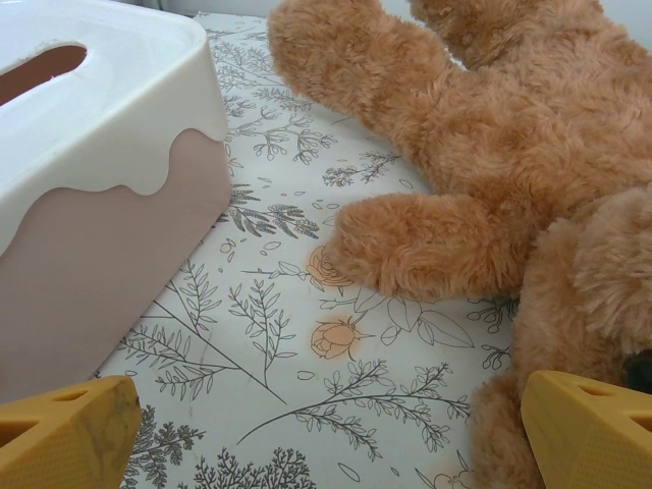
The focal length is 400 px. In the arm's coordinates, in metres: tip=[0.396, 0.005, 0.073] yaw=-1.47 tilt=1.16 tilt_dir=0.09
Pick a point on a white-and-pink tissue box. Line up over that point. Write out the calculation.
White-and-pink tissue box: at (93, 183)
Spot straight below the gripper: (326, 460)
Gap right in the image ≈ -0.072 m
Gap up in the image ≈ 0.061 m
Image right, in the arm's axes = (cos(yaw), sin(yaw)) = (cos(-1.47), sin(-1.47)) = (0.101, -0.995)
Image up, in the arm's axes = (-sin(yaw), cos(yaw)) = (0.995, 0.101)
Move = gap right × image right + gap up × image up = -0.072 × (0.101, -0.995) + 0.061 × (0.995, 0.101) = (0.053, 0.078) m
Goal = tip + move = (0.396, 0.005) + (0.053, 0.078) = (0.449, 0.083) m
Length of the move = √(0.053² + 0.078²) = 0.094 m
Already lined up (within 0.02 m)? 0.094 ≥ 0.02, so no
